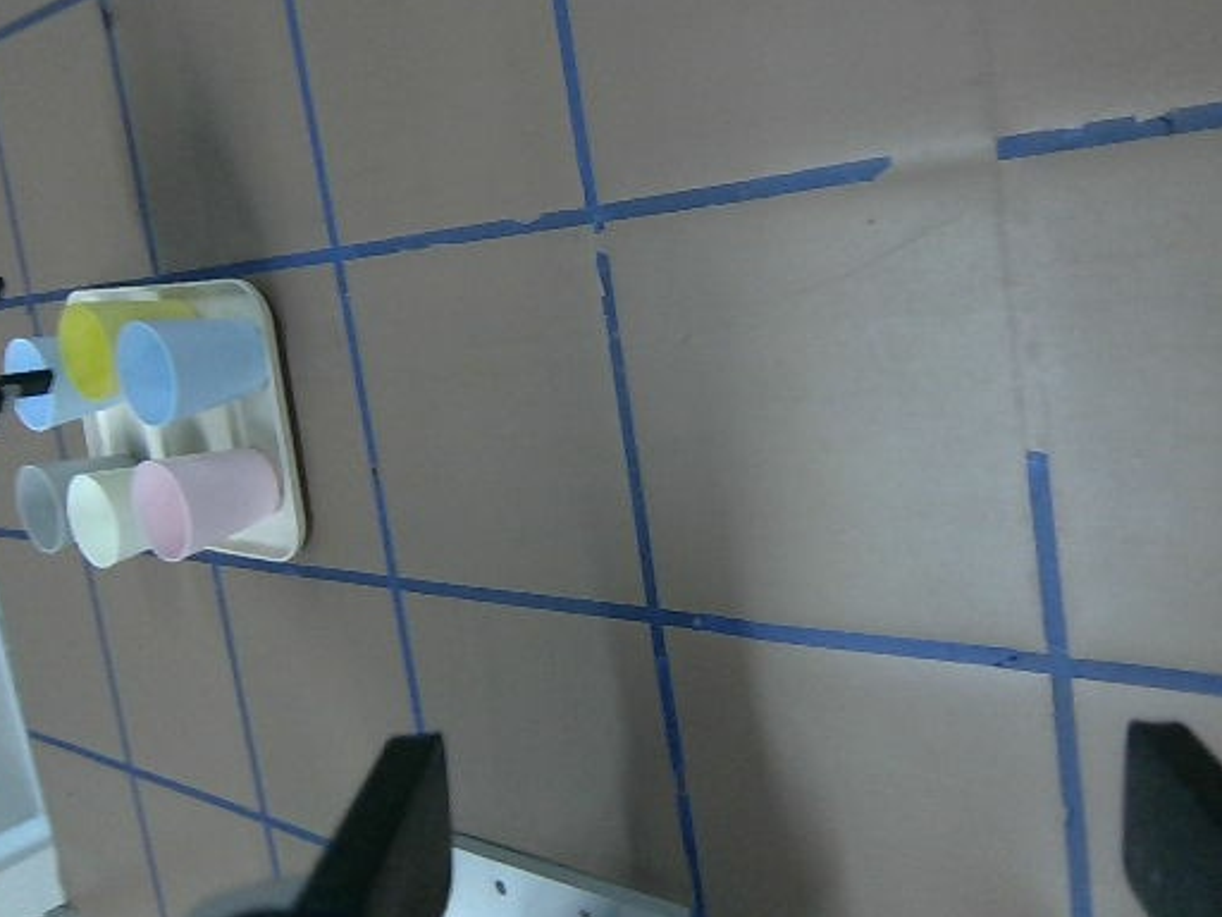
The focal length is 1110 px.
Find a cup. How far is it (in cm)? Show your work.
Position in the image: (201, 497)
Edges: (201, 453), (213, 546)
Span in the image = √((213 - 201)² + (546 - 453)²) = 94 px
True span ≈ 6.8 cm
Distance = focal length · true span / span in the image = 1110 · 6.8 / 94 = 80.3 cm
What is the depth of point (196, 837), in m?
1.06
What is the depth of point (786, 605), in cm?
60.0
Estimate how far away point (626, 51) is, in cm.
59.6
